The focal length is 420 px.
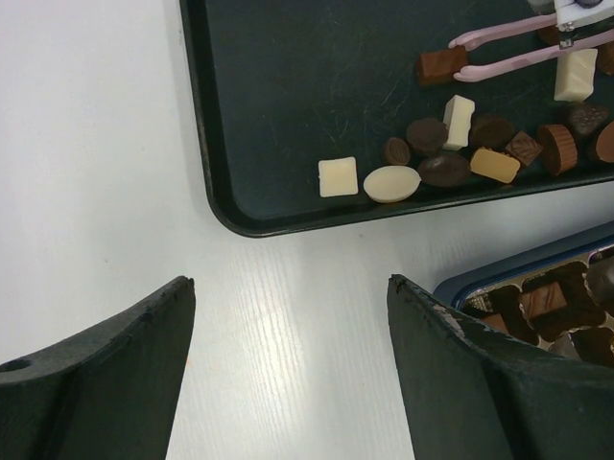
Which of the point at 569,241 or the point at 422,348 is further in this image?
the point at 569,241

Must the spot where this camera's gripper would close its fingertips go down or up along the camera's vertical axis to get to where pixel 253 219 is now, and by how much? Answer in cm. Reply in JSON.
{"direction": "up", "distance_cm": 2.7}

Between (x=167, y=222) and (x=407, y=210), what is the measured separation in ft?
0.608

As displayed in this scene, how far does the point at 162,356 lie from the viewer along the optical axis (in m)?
0.109

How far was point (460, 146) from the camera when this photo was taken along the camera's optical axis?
0.980 feet

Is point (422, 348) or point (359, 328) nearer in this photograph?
point (422, 348)

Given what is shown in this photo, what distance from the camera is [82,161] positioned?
0.336m

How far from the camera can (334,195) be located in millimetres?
319

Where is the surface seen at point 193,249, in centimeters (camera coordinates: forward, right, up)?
(32.6, -9.0, -1.6)

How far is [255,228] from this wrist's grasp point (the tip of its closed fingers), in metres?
0.166

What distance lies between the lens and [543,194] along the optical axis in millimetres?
310

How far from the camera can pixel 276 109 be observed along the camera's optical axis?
327mm

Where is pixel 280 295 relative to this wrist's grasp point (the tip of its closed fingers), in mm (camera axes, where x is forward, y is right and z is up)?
(170, -14, -31)

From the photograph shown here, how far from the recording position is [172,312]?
0.117m

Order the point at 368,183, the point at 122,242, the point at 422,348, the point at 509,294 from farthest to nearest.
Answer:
the point at 122,242, the point at 368,183, the point at 509,294, the point at 422,348

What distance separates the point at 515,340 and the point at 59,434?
8.6cm

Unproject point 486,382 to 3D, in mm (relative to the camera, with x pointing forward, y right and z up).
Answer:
(72, 31, -26)

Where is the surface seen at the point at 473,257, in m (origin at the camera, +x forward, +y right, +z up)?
(0.311, 0.123, -0.020)

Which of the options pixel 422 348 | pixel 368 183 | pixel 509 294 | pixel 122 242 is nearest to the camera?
pixel 422 348

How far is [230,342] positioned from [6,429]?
0.276 metres

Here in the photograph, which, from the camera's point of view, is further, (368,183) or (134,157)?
(134,157)

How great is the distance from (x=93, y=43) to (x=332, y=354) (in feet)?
1.053

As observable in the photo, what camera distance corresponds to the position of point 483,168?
298 mm

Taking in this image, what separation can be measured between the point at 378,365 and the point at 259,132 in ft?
0.659

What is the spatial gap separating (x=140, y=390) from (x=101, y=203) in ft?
0.913

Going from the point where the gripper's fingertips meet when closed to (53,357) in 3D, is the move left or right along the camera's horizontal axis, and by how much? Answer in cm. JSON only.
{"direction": "left", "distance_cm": 4.2}

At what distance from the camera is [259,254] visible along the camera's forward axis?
1.056 ft
